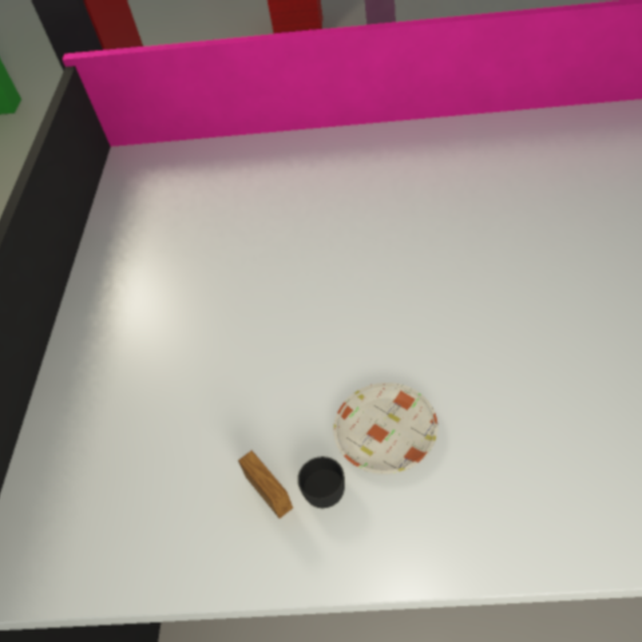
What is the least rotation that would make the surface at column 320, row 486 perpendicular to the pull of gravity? 0°.
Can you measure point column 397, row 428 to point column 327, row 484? 0.14 m.
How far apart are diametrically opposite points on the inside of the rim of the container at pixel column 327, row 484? 0.06 m.
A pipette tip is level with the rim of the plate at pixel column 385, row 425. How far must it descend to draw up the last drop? 0.01 m.
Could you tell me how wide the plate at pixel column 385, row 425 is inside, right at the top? 0.15 m.
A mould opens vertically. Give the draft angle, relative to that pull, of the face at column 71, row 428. 90°.
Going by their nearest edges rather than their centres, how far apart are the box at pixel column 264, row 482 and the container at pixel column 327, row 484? 0.02 m.
